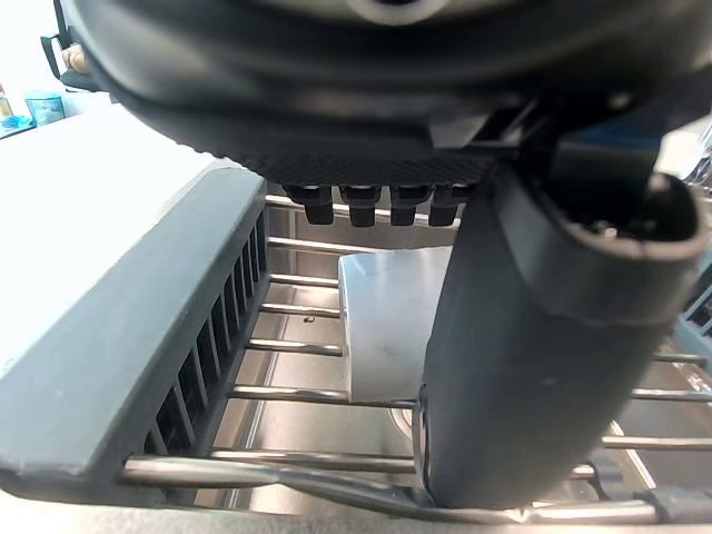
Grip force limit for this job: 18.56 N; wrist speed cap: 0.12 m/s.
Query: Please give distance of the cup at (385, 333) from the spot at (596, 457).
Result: Approximately 3.7 inches
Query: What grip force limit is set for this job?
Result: 18.56 N
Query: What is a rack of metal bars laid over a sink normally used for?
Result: It is normally used to hold washed items while they drain and dry.
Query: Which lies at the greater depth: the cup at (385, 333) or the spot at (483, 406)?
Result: The cup at (385, 333)
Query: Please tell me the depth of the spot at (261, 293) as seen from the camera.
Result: Approximately 8.0 inches
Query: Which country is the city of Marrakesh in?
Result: Marrakesh is in Morocco.
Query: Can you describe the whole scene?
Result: A black gripper with a row of short teeth fills the top of the view, above metal bars that span a stainless steel basin. A smooth whitish object sits on the bars, with a dark grey open-topped container on the right and a grey slotted plastic piece on the left. The background is bright and blurry, with a dark chair-like shape in the upper left corner.
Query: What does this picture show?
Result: It shows a close view past a dark gripper of a metal-barred rack over a sink, with a whitish object resting on the bars.
